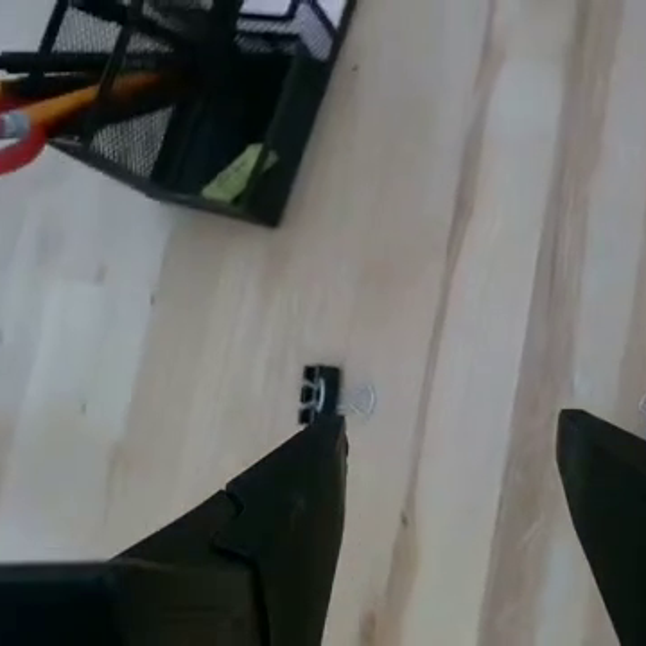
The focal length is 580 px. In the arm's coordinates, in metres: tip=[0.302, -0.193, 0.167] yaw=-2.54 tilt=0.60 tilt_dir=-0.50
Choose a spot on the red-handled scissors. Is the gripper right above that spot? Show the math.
Red-handled scissors: pixel (13, 110)
Spot straight below the gripper: (526, 431)
Offset right in the picture: about -0.220 m
Offset up in the picture: about 0.148 m
Picture right, in the arm's axes = (cos(yaw), sin(yaw)) = (cos(-2.54), sin(-2.54)) = (-0.824, -0.566)
Picture up, in the arm's axes = (-sin(yaw), cos(yaw)) = (0.566, -0.824)
Move = offset right * picture right + offset up * picture up = -0.220 * (-0.824, -0.566) + 0.148 * (0.566, -0.824) = (0.265, 0.003) m
Goal = tip + move = (0.302, -0.193) + (0.265, 0.003) = (0.567, -0.190) m
Distance to move = sqrt(0.265^2 + 0.003^2) = 0.265 m
Lined up (within 0.02 m)? 0.265 >= 0.02, so no
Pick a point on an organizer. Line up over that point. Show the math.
Organizer: pixel (203, 144)
Spot straight below the gripper: (526, 431)
Offset right in the picture: about -0.190 m
Offset up in the picture: about 0.178 m
Picture right, in the arm's axes = (cos(yaw), sin(yaw)) = (cos(-2.54), sin(-2.54)) = (-0.824, -0.566)
Picture up, in the arm's axes = (-sin(yaw), cos(yaw)) = (0.566, -0.824)
Move = offset right * picture right + offset up * picture up = -0.190 * (-0.824, -0.566) + 0.178 * (0.566, -0.824) = (0.257, -0.039) m
Goal = tip + move = (0.302, -0.193) + (0.257, -0.039) = (0.559, -0.232) m
Distance to move = sqrt(0.257^2 + (-0.039)^2) = 0.260 m
Lined up to begin with (within 0.02 m)? 0.260 >= 0.02, so no
